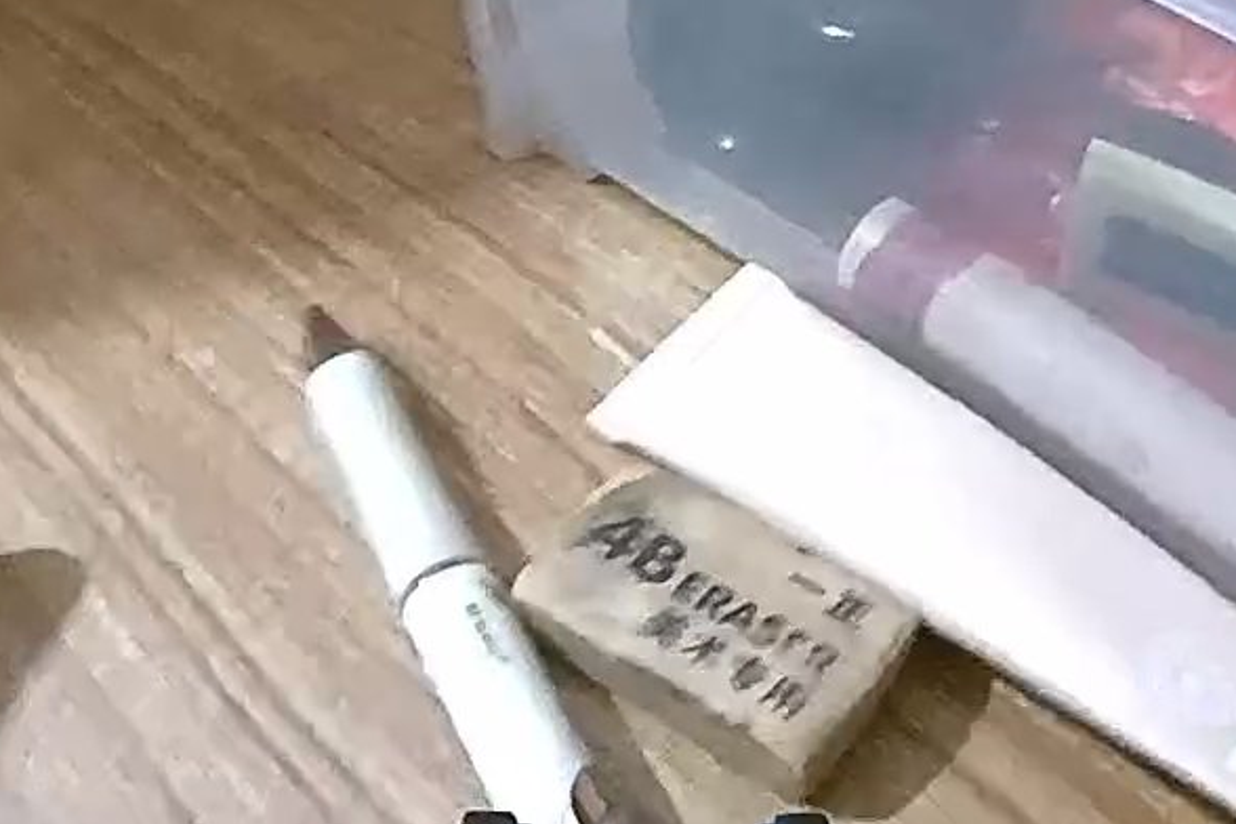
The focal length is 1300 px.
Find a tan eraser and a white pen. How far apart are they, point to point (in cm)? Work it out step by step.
Tan eraser: pixel (671, 598), depth ≈ 14.0 cm
White pen: pixel (471, 646), depth ≈ 14.0 cm
Offset across the image ≈ 2.2 cm
Depth offset = 14.0 - 14.0 = 0.0 cm
Straight-line distance = √(offset across the image² + depth offset²) = √(2.2² + 0.0²) = 2.2 cm
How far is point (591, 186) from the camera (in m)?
0.20
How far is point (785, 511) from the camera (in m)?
0.15
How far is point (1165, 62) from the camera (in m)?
0.10
